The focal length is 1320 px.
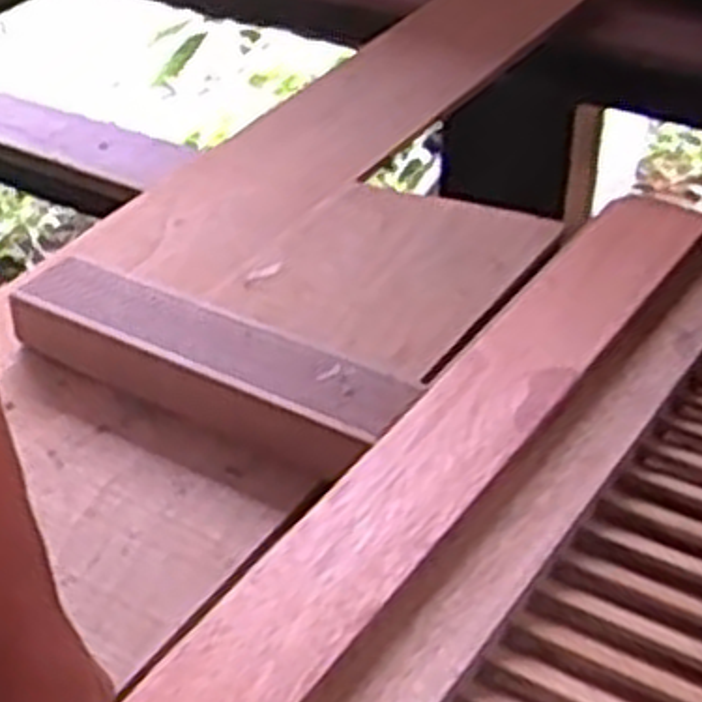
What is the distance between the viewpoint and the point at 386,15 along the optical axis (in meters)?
1.691

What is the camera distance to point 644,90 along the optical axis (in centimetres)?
152.9

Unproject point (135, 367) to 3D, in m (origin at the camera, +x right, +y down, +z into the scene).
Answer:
(-0.145, 0.011, 0.877)

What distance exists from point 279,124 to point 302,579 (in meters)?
0.716

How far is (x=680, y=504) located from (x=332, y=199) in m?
0.507

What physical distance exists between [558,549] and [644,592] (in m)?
0.045

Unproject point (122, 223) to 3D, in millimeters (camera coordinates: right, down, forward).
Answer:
(-197, -110, 1123)

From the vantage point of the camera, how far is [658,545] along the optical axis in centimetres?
67.1

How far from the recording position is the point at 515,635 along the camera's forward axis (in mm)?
622

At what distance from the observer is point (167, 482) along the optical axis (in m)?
0.832

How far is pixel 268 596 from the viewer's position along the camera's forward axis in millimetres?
606

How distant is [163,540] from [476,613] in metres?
0.234

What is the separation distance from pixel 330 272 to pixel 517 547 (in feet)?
1.432

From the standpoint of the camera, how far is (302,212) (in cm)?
110.9

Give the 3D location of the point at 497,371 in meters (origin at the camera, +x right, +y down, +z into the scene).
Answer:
(0.081, 0.012, 0.755)

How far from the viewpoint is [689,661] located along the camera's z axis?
0.614 meters

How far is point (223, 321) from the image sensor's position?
0.897m

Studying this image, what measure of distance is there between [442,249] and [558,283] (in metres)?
0.272
